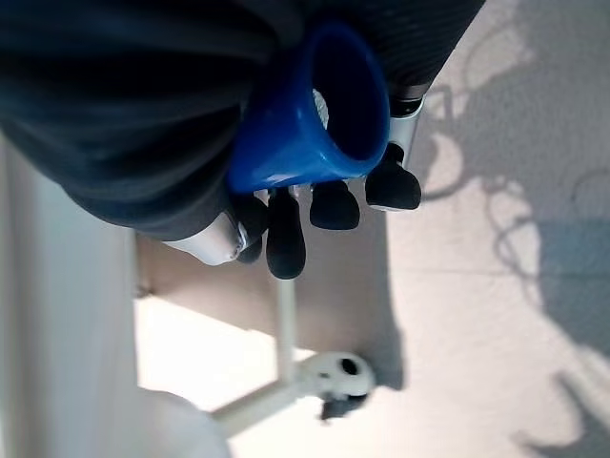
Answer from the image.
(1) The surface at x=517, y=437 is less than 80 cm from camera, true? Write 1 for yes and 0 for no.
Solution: 1
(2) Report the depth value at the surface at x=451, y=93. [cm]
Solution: Looks like 48.1 cm.
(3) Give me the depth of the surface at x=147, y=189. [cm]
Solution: Around 6.2 cm.
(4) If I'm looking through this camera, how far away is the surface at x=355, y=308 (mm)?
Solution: 638 mm from the camera.
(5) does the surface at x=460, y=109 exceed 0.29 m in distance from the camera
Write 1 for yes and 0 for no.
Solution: 1
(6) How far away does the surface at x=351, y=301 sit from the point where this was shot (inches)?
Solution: The surface at x=351, y=301 sits about 25.4 in away.
